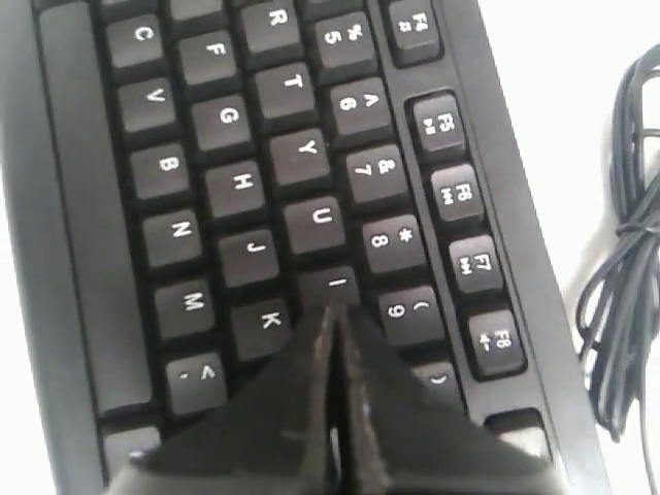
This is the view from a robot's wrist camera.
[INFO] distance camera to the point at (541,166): 0.154 m
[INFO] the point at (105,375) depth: 0.133 m
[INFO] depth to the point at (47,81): 0.144 m
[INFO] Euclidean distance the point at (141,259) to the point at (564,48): 0.139 m
